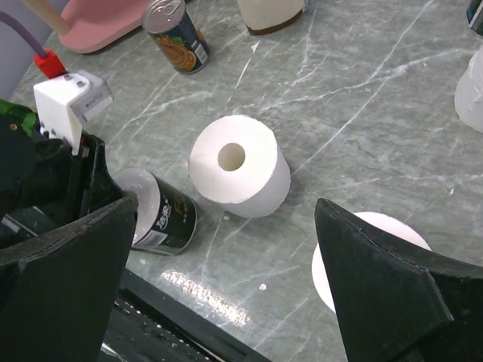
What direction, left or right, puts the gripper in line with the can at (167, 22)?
left
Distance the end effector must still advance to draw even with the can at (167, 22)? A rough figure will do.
39 centimeters
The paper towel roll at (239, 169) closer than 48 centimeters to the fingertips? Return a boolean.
true
